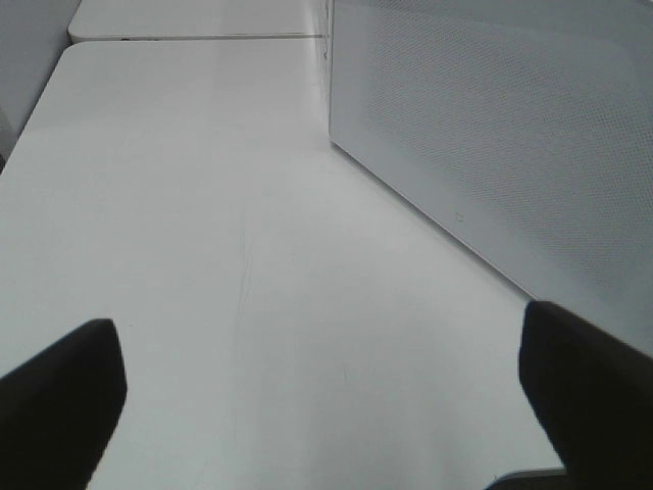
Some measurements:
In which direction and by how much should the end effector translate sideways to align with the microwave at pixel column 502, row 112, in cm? 12.6 right
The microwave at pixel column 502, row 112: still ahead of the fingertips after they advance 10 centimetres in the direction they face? yes
